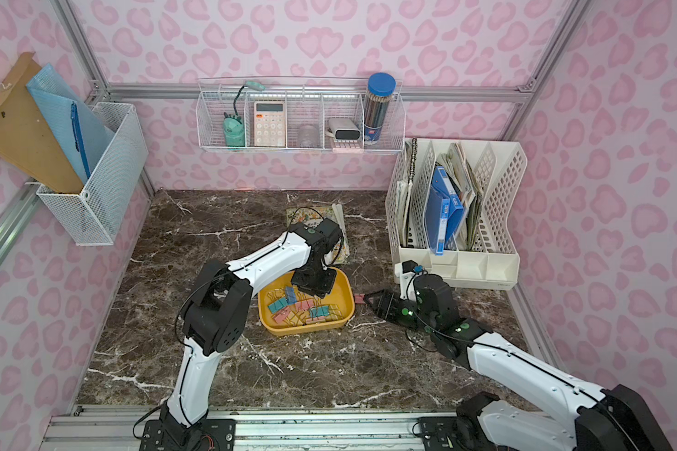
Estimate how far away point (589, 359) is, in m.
0.816
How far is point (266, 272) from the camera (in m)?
0.584
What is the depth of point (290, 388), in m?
0.818
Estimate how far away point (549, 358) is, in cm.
88.1
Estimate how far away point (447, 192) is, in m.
0.911
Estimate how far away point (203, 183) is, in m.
1.243
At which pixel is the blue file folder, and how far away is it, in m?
(443, 212), 0.883 m
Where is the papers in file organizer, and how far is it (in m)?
(454, 163), 0.968 m
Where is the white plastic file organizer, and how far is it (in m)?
(449, 214), 0.885 m
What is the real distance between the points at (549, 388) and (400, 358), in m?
0.413
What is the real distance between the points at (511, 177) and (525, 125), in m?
0.176
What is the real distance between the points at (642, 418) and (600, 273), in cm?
47.9
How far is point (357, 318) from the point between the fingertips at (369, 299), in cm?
10.4
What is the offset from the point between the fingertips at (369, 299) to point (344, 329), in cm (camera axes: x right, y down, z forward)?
-5.4, 9.2, 5.6
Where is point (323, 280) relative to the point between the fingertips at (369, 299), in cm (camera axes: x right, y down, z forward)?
-11.7, -5.1, -2.3
